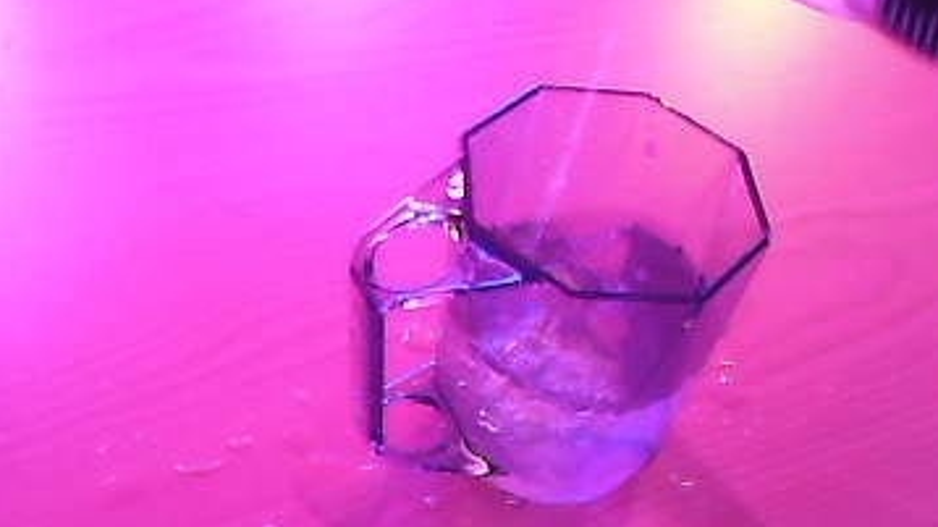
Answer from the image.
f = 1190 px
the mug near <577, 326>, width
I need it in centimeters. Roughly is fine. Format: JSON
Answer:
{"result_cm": 9}
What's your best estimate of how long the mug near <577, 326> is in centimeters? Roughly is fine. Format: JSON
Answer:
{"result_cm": 12}
